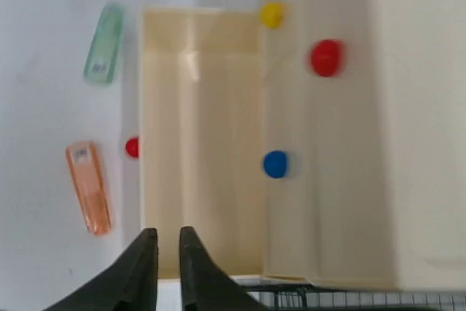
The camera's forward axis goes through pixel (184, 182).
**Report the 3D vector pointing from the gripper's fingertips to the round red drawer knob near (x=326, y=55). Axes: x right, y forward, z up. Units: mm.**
(76, 60, 82)

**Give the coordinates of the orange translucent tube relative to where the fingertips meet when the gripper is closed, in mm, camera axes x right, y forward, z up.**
(-87, 237, 46)

